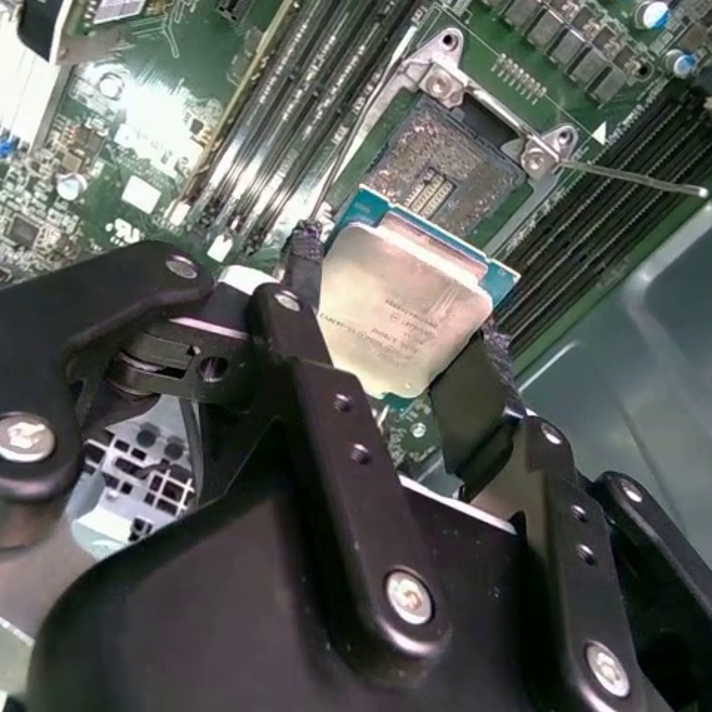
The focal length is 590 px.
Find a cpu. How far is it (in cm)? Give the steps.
Location: (408, 316)
Edges: (322, 260), (465, 346)
Span in pixels = √((465 - 322)² + (346 - 260)²) = 167 px
Real span ≈ 4.2 cm
Distance = focal length · real span / span in pixels = 590 · 4.2 / 167 = 14.8 cm
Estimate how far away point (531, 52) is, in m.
0.204
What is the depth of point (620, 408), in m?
0.218
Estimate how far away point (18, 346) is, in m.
0.071
